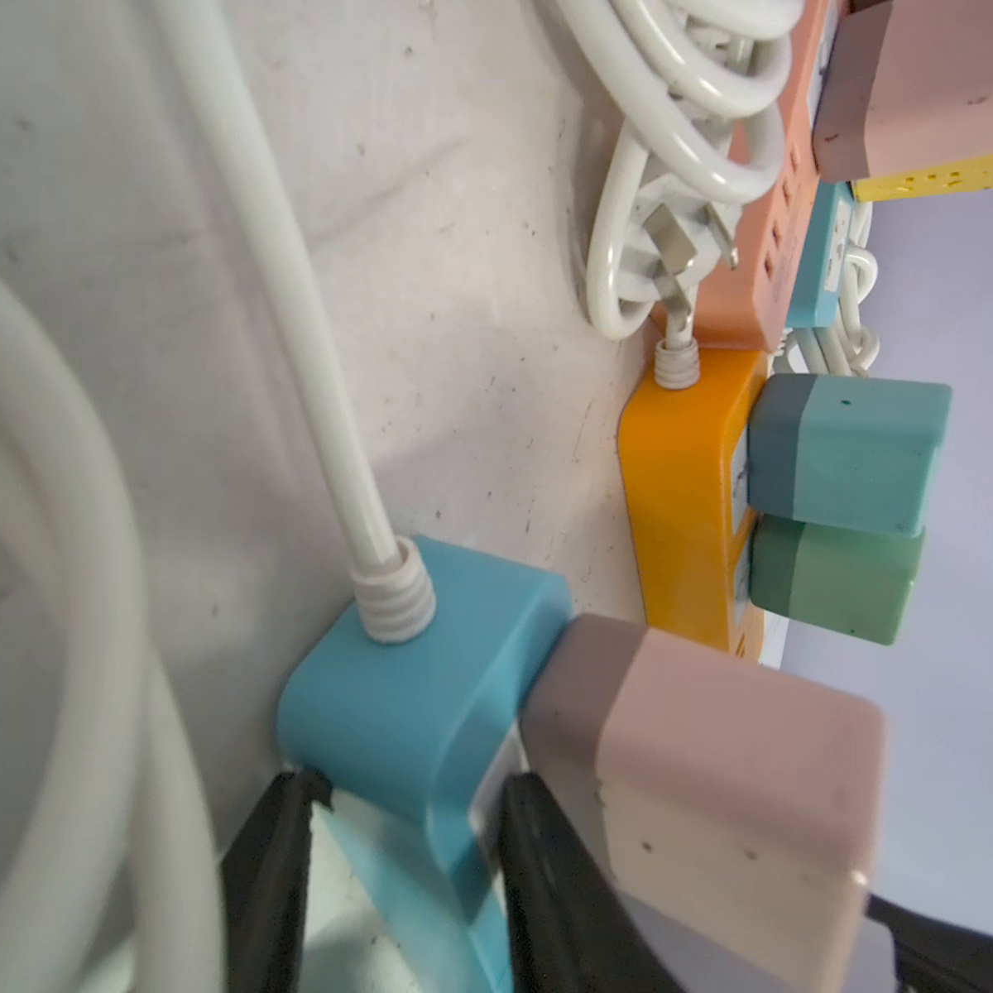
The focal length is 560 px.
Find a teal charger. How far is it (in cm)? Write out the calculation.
Position in the image: (842, 436)
Endpoints: (836, 527), (854, 377)
Size in the image = √((854 − 836)² + (527 − 377)²) = 151 px
Actual size ≈ 4.5 cm
Distance from the camera = focal length × actual size ÷ size in the image = 560 × 4.5 ÷ 151 = 16.7 cm
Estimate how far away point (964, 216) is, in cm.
47.9
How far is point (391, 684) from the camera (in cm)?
8.9
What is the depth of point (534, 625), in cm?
9.8
